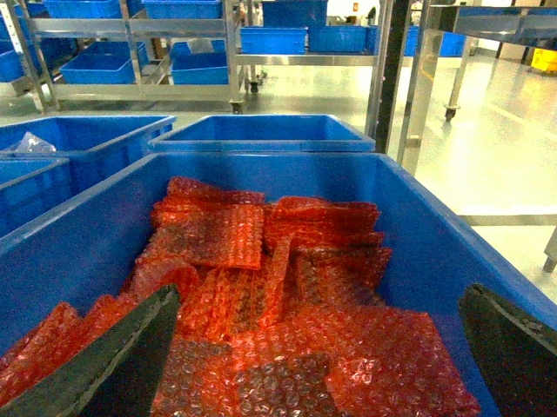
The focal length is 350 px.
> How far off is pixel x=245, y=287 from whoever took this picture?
344 millimeters
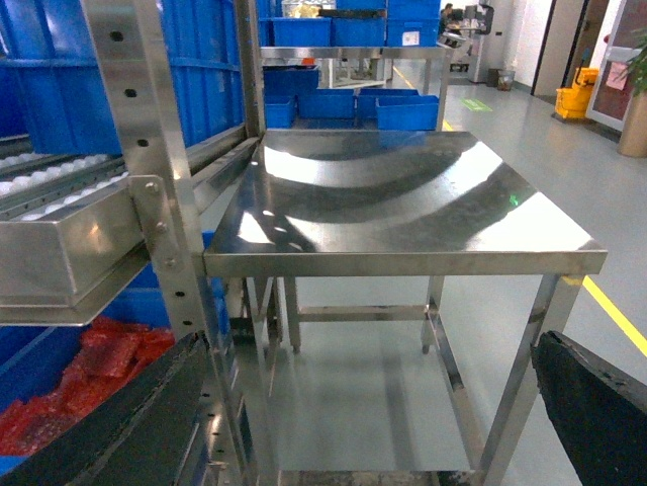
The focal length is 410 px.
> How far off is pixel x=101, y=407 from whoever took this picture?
71 millimeters
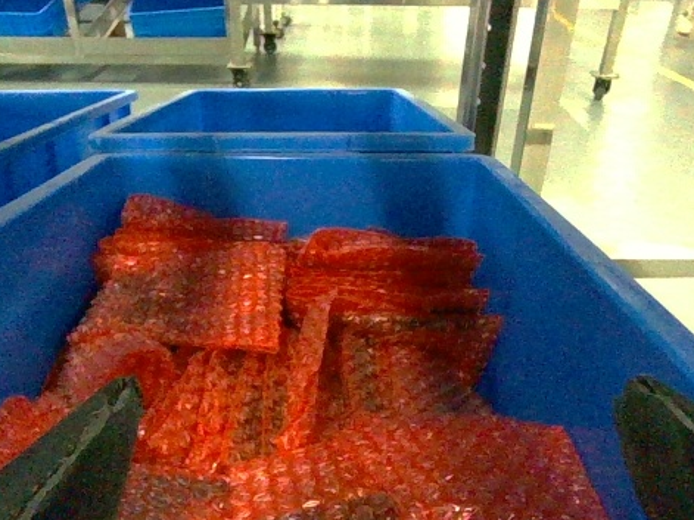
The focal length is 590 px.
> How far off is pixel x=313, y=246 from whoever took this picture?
433 millimeters
